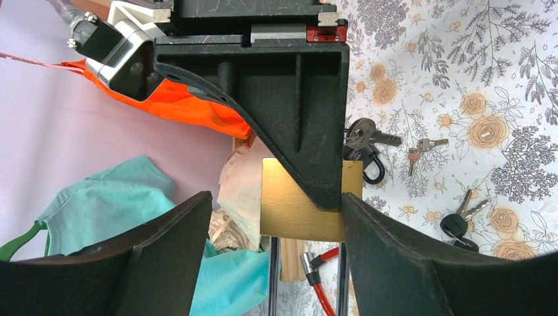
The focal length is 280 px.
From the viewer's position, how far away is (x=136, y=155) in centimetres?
68.8

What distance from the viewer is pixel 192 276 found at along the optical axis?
4.66 inches

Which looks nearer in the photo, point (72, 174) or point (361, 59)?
point (361, 59)

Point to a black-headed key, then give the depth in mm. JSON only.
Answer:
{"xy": [457, 223], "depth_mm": 346}

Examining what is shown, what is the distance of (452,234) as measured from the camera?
347 mm

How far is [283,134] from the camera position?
14.6cm

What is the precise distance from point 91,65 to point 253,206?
1.433ft

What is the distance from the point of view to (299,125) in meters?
0.14

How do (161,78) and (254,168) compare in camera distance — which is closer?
(161,78)

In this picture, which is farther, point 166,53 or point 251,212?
point 251,212

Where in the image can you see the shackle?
[273,277]

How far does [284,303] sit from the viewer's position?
615 millimetres

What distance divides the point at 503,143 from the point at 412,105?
133 mm

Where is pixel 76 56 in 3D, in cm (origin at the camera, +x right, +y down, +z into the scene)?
(-48.1, -24.5, 65.8)

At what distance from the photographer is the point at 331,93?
0.14 m

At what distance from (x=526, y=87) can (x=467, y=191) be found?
0.13m

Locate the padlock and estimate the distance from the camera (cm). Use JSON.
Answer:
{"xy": [290, 207], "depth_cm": 15.8}

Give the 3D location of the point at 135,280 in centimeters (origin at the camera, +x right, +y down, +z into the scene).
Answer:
(-3.7, 3.1, 7.2)

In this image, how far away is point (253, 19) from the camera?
136mm

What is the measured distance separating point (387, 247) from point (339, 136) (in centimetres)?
6.9
